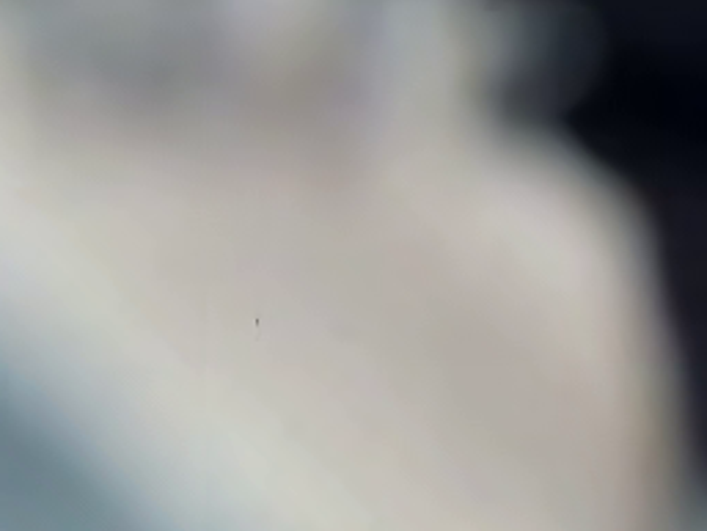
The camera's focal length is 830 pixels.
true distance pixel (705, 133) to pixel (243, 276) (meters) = 0.16
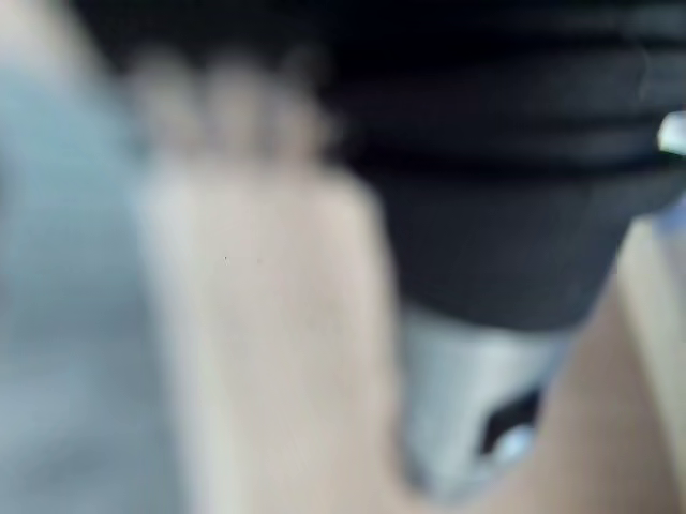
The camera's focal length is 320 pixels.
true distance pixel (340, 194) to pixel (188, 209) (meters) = 0.08
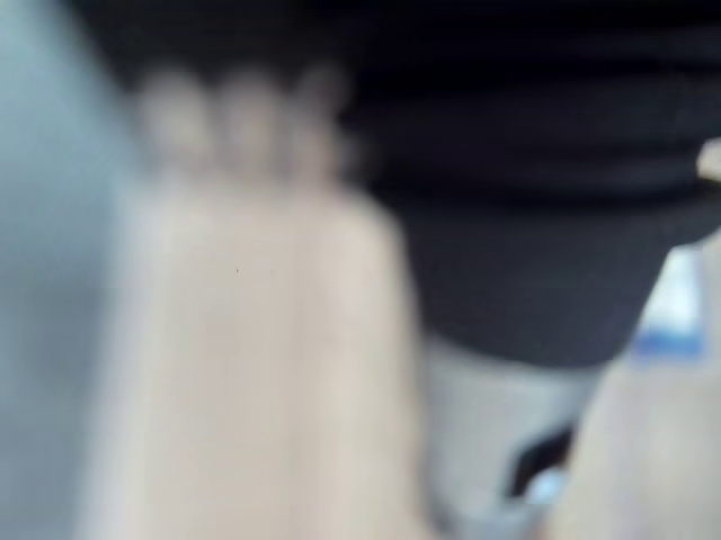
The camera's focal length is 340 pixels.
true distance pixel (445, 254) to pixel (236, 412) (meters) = 0.08
